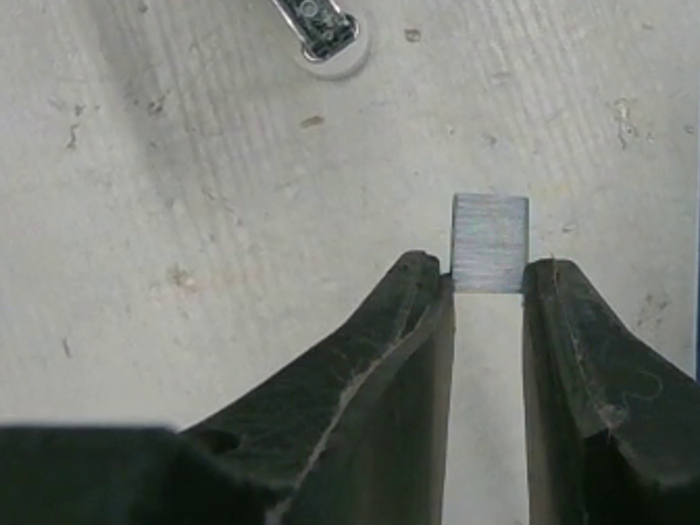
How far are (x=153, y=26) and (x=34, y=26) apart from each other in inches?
1.54

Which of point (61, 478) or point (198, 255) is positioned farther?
point (198, 255)

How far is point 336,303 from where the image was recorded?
0.301 m

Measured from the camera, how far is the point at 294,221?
11.88 inches

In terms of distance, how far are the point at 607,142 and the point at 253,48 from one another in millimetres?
121

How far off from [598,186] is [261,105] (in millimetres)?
114

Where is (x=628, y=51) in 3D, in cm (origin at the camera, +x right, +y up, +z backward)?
(9.2, 6.9, -28.4)

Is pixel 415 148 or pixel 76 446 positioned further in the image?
pixel 415 148

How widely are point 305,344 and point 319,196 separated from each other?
0.157 feet

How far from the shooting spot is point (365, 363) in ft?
0.321

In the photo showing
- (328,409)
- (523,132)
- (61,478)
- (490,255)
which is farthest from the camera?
(523,132)

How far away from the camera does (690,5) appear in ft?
0.921

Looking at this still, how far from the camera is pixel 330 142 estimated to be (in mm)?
299

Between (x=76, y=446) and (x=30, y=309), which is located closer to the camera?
(x=76, y=446)

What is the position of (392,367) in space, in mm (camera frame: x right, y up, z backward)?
(5, -11, -95)

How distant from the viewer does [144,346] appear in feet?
1.016

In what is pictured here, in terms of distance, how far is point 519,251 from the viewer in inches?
5.67

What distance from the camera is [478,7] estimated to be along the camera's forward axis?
291 mm

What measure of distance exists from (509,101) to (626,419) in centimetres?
22.4

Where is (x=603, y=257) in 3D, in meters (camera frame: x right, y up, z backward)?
(0.083, 0.001, -0.288)

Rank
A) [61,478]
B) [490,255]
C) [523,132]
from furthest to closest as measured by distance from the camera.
[523,132]
[490,255]
[61,478]

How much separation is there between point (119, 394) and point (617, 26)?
0.201 meters

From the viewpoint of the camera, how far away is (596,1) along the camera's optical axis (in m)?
0.285
